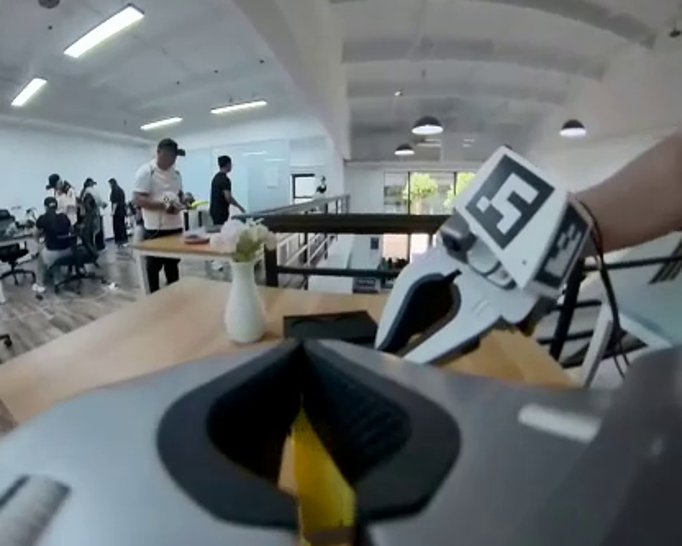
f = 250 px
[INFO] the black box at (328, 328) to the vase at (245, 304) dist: 0.21 meters
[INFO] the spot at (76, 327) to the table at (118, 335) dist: 2.15 meters
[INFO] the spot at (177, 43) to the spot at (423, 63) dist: 4.35 meters
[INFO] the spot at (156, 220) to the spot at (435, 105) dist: 6.19 meters
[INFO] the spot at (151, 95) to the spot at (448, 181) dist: 7.19 meters
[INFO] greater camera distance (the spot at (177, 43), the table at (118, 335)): The spot at (177, 43)
